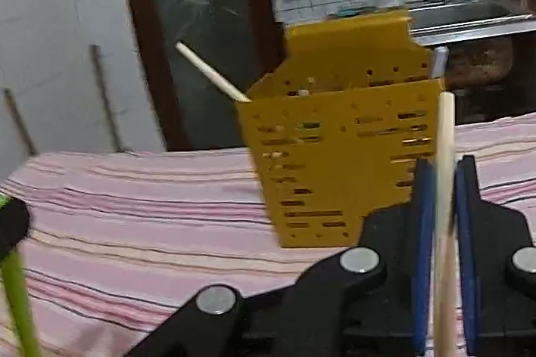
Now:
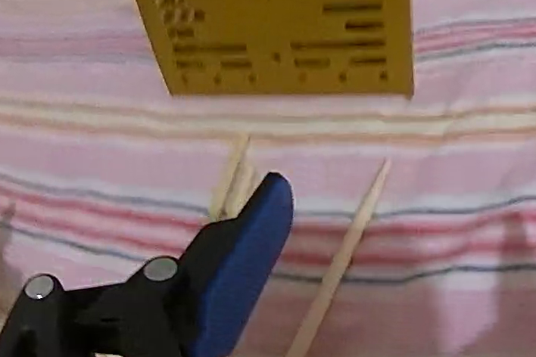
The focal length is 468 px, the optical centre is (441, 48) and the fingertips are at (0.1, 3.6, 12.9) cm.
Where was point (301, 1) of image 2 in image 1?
[380, 180]
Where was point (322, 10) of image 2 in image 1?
[396, 186]
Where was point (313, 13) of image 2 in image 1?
[389, 188]
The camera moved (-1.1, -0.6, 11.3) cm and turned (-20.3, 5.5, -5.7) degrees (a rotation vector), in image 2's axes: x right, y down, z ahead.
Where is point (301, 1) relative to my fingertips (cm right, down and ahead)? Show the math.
Same point in image 1: (380, 180)
Lens distortion: small
With the camera's turn undone = (380, 180) rotated by (20.3, -5.5, 5.7) degrees = (332, 3)
Parallax in x = 332 - 301 = 31 px
Pixels from centre = 332 - 441 = -109 px
Depth = (focal length · move right - pixels from centre · move ahead) / parallax = (468 · (-1.1) - (-109) · 11.3) / 31 = (-514.8 - (-1231.7)) / 31 = 716.9 / 31 = 23.1 cm
Right of the camera ≈ -7.1 cm
Down from the camera ≈ -2.4 cm
Offset = (right, down, depth) - fingertips = (-7.1, -2.4, 23.1) - (0.1, 3.6, 12.9) = (-7.2, -6.0, 10.2) cm
Between the fingers? no
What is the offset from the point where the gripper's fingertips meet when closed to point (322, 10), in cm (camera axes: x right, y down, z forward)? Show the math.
Same point in image 1: (396, 186)
Lens distortion: small
With the camera's turn undone = (396, 186) rotated by (20.3, -5.5, 5.7) degrees = (347, 10)
Parallax in x = 347 - 322 = 25 px
Pixels from centre = 347 - 441 = -94 px
Depth = (focal length · move right - pixels from centre · move ahead) / parallax = (468 · (-1.1) - (-94) · 11.3) / 25 = (-514.8 - (-1062.2)) / 25 = 547.4 / 25 = 21.9 cm
Right of the camera ≈ -5.7 cm
Down from the camera ≈ -1.8 cm
Offset = (right, down, depth) - fingertips = (-5.7, -1.8, 21.9) - (0.1, 3.6, 12.9) = (-5.8, -5.4, 9.0) cm
Between the fingers? no
